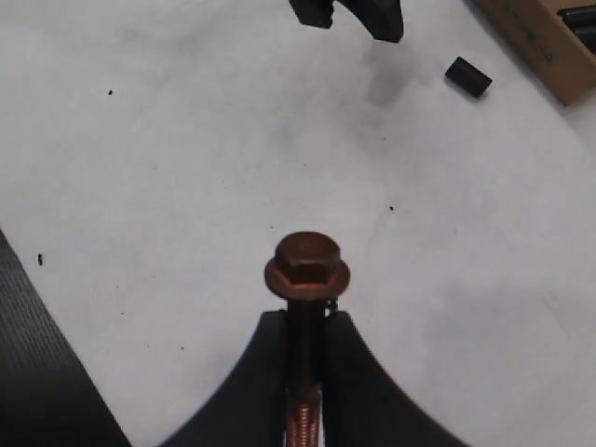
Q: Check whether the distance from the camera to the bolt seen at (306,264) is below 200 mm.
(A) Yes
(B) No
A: (A)
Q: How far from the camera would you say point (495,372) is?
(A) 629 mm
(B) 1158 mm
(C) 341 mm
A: (C)
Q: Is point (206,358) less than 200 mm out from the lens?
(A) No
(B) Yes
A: (A)
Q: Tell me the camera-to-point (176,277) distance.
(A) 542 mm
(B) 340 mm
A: (B)
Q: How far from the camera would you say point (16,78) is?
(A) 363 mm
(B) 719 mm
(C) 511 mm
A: (A)
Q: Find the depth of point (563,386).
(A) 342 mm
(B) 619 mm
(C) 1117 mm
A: (A)
